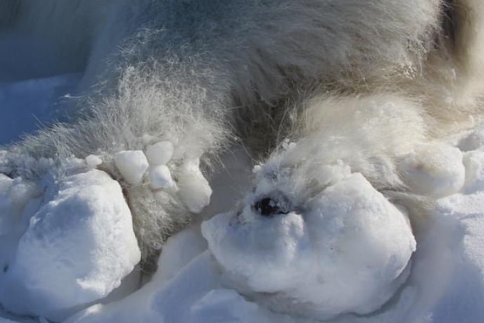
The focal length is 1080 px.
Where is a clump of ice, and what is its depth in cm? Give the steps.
Location: (318, 252)
Edges: (214, 256), (415, 245)
Size in pixels = sqrt((415 - 214)^2 + (256 - 245)^2) = 201 px
Actual size: about 11.0 cm
Distance = focal length * actual size / size in pixels = 1080 * 11.0 / 201 = 59.1 cm
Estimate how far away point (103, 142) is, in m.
0.650
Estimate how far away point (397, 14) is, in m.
0.666
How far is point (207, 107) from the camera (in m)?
0.669
